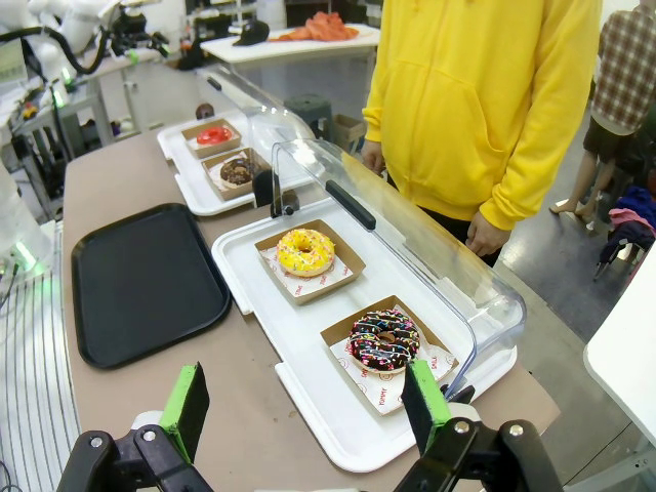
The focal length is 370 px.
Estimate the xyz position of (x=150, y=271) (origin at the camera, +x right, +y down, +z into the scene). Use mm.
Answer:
(-314, 31, 602)

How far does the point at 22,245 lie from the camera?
73.4 cm

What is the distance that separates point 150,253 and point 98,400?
0.295 m

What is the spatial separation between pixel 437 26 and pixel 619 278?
6.722ft

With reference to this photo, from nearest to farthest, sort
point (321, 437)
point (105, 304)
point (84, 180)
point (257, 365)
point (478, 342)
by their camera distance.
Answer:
point (478, 342) < point (321, 437) < point (257, 365) < point (105, 304) < point (84, 180)

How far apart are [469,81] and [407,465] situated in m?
0.572

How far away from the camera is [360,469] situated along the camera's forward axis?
36.1 centimetres

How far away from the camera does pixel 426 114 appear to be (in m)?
0.629

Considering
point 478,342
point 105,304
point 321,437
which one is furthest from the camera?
point 105,304

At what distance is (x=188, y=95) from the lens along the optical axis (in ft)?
10.377

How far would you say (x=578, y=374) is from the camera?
4.368ft

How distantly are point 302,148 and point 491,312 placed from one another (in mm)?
365

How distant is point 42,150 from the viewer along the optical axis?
1.725 meters

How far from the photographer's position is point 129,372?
458 millimetres

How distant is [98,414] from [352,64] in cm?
272.5

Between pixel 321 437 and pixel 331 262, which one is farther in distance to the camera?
pixel 331 262

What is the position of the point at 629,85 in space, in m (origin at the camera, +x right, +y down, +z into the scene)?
(1.603, -0.893, 1.347)

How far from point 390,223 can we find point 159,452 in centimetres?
37.1

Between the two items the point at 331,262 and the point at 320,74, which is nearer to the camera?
the point at 331,262

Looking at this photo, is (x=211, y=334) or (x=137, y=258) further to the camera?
(x=137, y=258)

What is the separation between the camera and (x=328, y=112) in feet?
7.608

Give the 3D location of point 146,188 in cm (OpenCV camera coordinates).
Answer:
(-43.1, -15.4, 79.5)

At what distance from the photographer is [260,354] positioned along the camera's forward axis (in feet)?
1.619
